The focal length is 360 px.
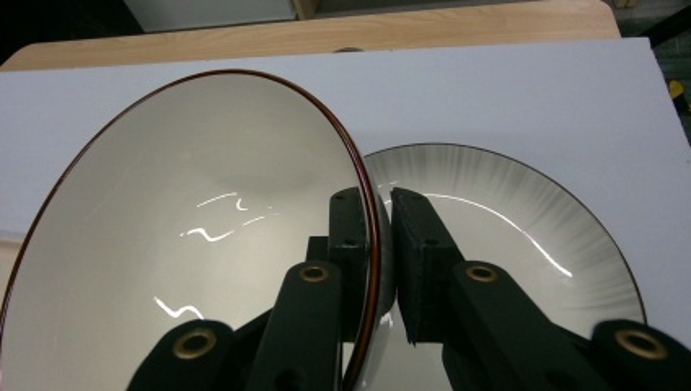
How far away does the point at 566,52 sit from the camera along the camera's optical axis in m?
0.283

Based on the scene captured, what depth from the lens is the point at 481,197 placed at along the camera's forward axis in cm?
21.3

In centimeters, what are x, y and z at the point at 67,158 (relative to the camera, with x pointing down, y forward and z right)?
(-3.5, 34.0, -26.8)

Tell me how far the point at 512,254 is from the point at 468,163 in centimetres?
5.8

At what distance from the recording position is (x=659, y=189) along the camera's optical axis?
207mm

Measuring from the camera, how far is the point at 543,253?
0.629ft

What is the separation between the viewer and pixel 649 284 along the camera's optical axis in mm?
181

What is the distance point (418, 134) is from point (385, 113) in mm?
36

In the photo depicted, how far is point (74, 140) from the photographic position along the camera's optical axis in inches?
13.96

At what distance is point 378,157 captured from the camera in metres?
0.224

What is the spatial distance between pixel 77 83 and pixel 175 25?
1.227m

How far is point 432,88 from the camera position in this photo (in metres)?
0.290

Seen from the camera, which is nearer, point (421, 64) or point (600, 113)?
point (600, 113)

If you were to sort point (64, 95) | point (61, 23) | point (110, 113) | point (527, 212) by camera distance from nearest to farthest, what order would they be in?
point (527, 212)
point (110, 113)
point (64, 95)
point (61, 23)

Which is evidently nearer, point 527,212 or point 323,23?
point 527,212

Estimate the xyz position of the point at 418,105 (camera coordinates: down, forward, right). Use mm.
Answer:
(-72, 283, 58)

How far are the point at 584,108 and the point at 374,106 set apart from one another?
6.00 inches
